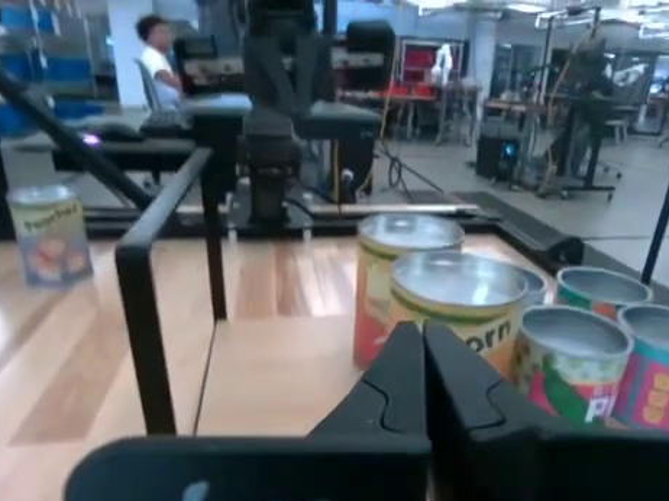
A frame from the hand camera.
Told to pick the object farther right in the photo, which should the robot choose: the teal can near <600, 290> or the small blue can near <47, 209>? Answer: The teal can
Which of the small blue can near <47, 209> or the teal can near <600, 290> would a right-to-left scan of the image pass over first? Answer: The teal can
